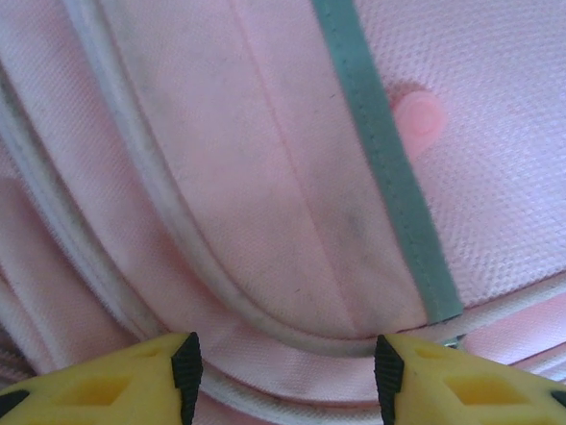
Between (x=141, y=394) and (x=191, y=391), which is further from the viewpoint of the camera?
(x=191, y=391)

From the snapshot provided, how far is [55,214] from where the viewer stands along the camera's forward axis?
0.089 metres

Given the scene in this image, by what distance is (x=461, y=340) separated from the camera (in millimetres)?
101

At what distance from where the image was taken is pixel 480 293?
3.82 inches

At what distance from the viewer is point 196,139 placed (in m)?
0.088

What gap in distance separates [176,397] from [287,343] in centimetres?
3.1

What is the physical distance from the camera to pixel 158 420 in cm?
6.5

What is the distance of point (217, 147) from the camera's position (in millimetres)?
90

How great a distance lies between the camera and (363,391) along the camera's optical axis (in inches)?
4.11

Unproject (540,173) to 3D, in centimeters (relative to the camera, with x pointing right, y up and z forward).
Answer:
(6.7, 1.0, 9.9)

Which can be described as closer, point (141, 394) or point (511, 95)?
point (141, 394)

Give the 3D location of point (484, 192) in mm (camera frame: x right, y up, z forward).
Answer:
(52, 5, 97)

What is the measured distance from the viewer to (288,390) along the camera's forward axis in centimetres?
10.1

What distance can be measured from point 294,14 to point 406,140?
40mm

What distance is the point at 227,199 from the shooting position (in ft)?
0.301

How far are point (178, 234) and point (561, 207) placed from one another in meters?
0.099

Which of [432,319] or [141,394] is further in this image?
[432,319]

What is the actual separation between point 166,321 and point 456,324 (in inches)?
2.94

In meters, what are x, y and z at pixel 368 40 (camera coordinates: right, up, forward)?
(0.020, 0.040, 0.089)

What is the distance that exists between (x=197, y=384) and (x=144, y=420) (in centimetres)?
3.4

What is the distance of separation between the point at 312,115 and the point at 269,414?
7.9 centimetres
